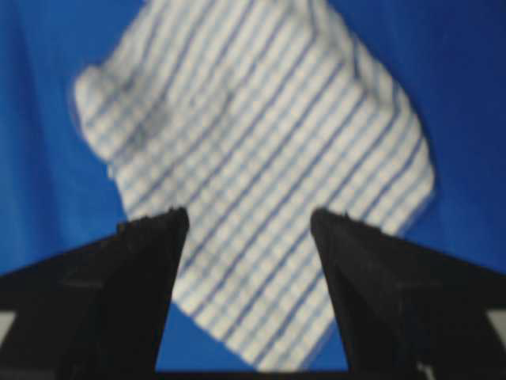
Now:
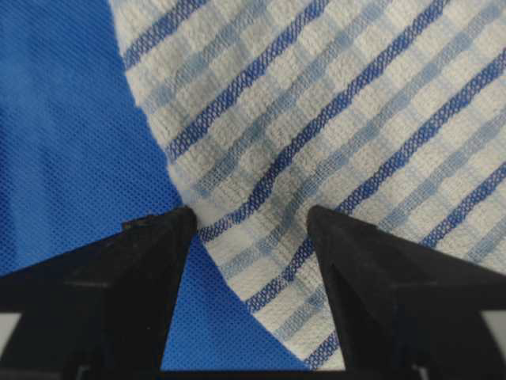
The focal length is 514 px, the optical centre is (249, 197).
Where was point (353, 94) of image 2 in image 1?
[227, 215]
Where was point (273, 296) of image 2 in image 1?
[201, 311]
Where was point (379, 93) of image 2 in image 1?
[239, 214]
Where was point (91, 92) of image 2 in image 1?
[109, 227]
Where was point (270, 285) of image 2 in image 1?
[200, 306]
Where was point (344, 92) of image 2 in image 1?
[223, 215]
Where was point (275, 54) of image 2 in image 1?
[190, 202]
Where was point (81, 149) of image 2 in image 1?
hidden
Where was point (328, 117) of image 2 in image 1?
[217, 227]
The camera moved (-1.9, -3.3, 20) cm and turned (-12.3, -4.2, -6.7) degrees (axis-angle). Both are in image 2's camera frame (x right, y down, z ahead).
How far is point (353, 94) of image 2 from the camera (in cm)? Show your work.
Same point in image 1: (227, 215)
Lens distortion: small
Corrected for the turn = (227, 215) rotated by (12.3, 4.2, 6.7) degrees = (269, 103)
Disparity in x = 269 - 353 = -84 px
Pixels from centre = 269 - 249 = 20 px
Depth = (focal length * move right - pixels from centre * move ahead) / disparity = (514 * (-1.9) - 20 * 20) / (-84) = (-976.6 - 400) / (-84) = -1376.6 / (-84) = 16.4 cm
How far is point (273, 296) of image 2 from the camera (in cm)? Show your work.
Same point in image 1: (201, 311)
Lens distortion: small
Corrected for the turn = (201, 311) rotated by (12.3, 4.2, 6.7) degrees = (233, 195)
Disparity in y = 195 - 296 = -101 px
Pixels from centre = 195 - 197 = -2 px
Depth = (focal length * move down - pixels from centre * move ahead) / disparity = (514 * (-3.3) - (-2) * 20) / (-101) = (-1696.2 - (-40)) / (-101) = -1656.2 / (-101) = 16.4 cm
